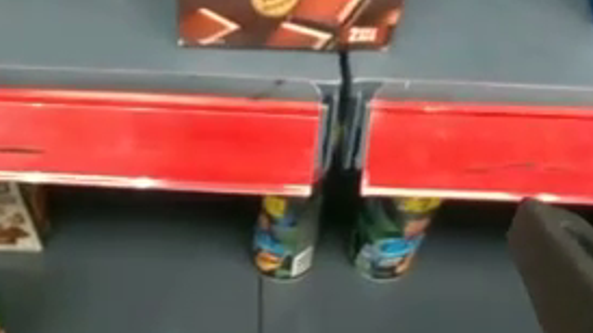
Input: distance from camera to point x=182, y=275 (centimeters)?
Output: Its depth is about 68.5 centimeters.
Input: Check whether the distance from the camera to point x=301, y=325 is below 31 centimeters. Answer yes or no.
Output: no
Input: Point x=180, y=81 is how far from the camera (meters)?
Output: Around 0.285 meters.
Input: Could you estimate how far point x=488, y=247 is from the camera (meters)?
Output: About 0.758 meters from the camera.
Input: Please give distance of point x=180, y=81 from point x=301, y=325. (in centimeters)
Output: ~43.5 centimeters
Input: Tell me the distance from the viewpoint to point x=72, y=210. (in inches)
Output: 28.5 inches.
